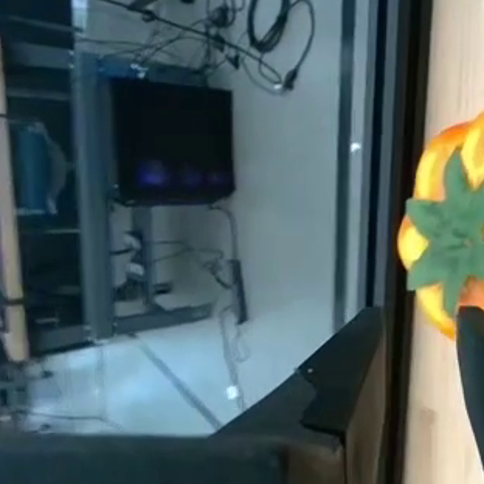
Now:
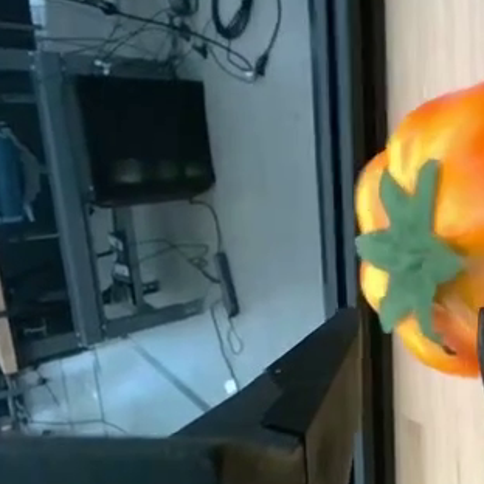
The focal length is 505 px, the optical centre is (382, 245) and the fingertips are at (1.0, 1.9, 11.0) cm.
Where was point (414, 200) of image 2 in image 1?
[475, 194]
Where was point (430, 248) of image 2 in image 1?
[474, 239]
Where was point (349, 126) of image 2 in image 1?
[391, 134]
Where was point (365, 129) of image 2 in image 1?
[404, 138]
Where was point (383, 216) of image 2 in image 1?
[440, 190]
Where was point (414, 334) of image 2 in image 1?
[437, 305]
